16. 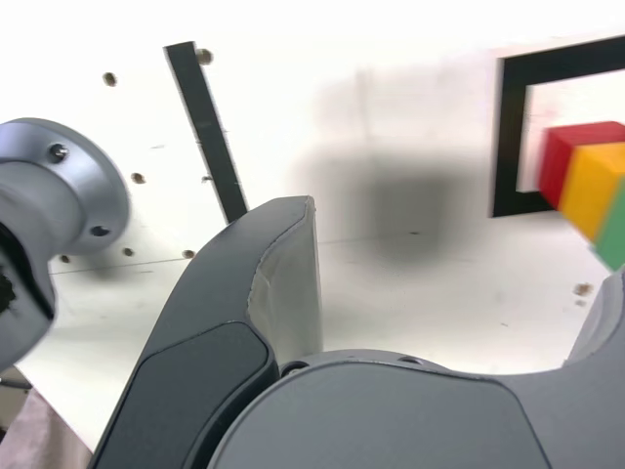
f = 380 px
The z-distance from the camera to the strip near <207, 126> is 24.9cm.
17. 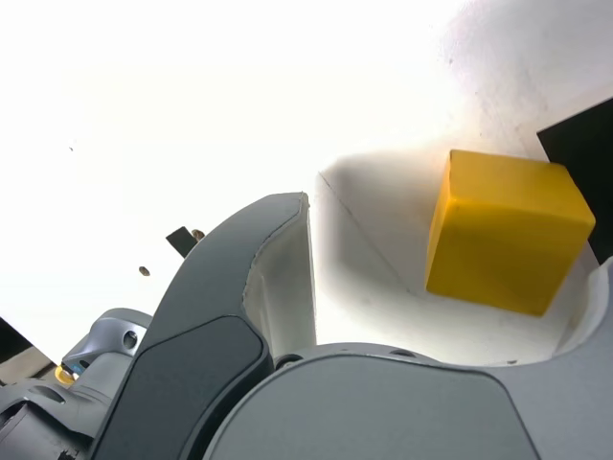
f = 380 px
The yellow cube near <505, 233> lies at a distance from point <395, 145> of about 5.8cm.
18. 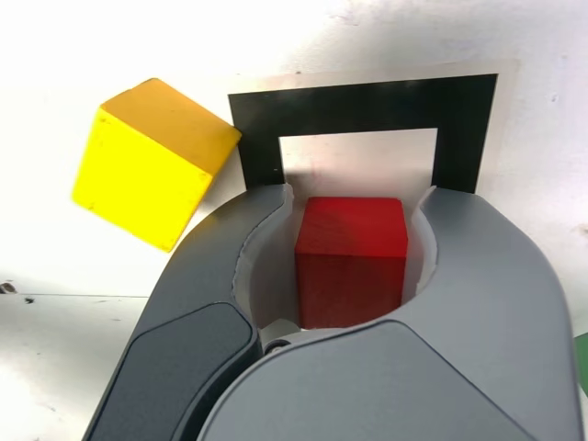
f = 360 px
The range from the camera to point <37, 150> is 16.3cm.
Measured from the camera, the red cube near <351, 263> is 12.1cm away.
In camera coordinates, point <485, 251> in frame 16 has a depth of 28.6cm.
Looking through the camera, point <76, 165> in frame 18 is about 16.5cm away.
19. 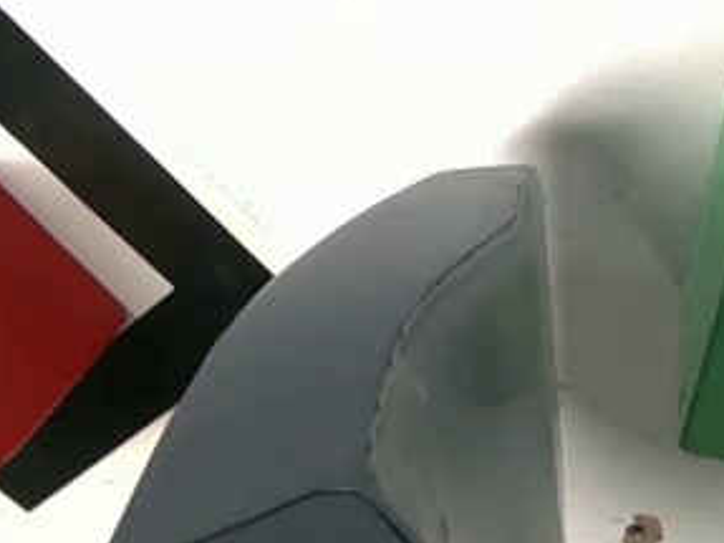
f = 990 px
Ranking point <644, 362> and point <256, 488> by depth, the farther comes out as point <644, 362>.
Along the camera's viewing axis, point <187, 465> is 8.3cm out.
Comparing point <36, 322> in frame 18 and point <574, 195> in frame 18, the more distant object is point <36, 322> in frame 18.
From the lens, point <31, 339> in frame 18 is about 25.0cm away.
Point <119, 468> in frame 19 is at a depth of 22.3cm.
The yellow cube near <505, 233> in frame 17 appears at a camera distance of 11.3cm.
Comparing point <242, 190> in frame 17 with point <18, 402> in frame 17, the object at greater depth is point <18, 402> in frame 17.
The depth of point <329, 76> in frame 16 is 22.8cm.
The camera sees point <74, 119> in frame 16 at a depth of 25.2cm.
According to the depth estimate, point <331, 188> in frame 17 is 17.2cm from the camera.
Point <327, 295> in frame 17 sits 21.0cm from the camera.
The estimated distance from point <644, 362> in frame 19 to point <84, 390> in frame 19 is 11.5cm.
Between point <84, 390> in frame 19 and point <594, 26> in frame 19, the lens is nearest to point <594, 26> in frame 19.
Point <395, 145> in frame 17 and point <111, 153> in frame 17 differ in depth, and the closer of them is point <395, 145> in frame 17.
